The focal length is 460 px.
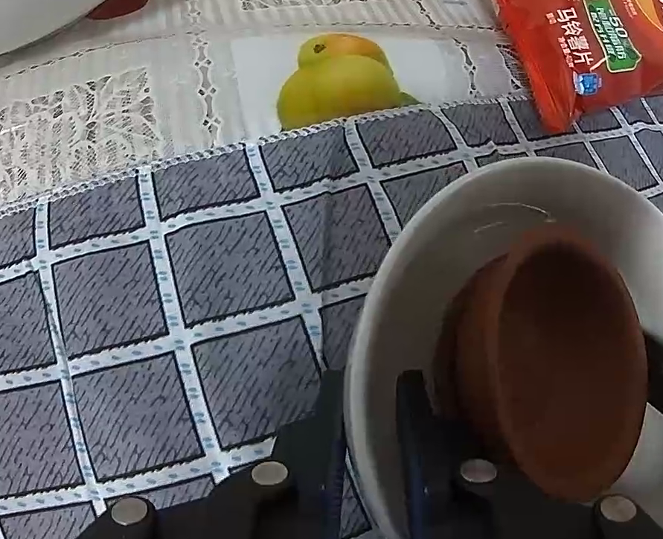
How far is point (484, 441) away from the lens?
8.9 cm

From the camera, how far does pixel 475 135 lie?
0.608ft

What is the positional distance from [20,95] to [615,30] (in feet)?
0.928

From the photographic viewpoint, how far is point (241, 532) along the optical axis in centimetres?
6.2

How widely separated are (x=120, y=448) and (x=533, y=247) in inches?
5.09

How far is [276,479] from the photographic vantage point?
0.251ft

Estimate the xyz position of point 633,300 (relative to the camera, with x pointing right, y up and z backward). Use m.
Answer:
(0.098, -0.010, -0.126)

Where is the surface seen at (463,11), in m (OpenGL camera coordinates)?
(0.074, 0.151, -0.228)

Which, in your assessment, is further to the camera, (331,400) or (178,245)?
(178,245)

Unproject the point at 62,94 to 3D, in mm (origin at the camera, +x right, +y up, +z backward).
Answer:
(-116, 73, -161)

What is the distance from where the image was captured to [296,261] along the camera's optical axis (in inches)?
6.03

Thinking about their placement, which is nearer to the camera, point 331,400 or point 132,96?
point 331,400

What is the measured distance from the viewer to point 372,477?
0.079 m

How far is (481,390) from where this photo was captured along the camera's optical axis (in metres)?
0.090

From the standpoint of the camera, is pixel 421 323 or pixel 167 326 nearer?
pixel 421 323

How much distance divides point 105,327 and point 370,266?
91mm

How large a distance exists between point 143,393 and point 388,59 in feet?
0.559

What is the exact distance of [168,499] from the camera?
0.120 metres

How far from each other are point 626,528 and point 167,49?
0.729 feet

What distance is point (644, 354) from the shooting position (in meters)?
0.115

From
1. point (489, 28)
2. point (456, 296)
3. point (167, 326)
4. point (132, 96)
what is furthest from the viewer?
point (489, 28)

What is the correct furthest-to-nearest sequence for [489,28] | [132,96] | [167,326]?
[489,28] > [132,96] > [167,326]
